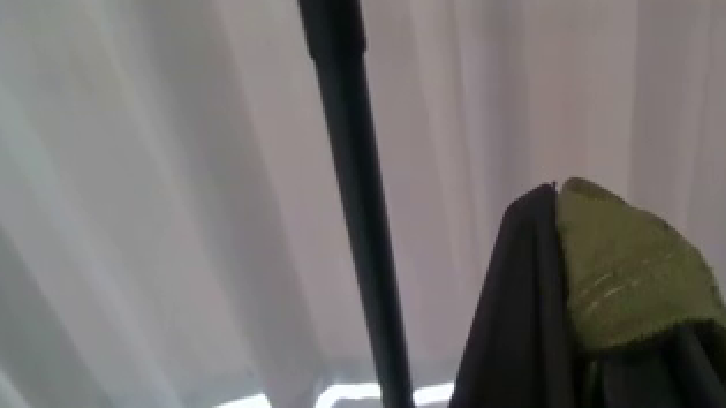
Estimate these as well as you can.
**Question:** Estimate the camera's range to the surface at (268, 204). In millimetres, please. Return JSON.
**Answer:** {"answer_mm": 1159}

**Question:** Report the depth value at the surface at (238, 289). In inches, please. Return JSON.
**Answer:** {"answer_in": 47.6}

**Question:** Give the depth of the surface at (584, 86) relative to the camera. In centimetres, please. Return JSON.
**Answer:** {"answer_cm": 102.6}

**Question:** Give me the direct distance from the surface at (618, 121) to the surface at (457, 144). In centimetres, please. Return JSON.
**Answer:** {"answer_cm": 23.8}

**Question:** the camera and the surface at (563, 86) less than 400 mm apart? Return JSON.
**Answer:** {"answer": false}

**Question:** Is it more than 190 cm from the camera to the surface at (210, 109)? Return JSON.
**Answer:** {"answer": false}

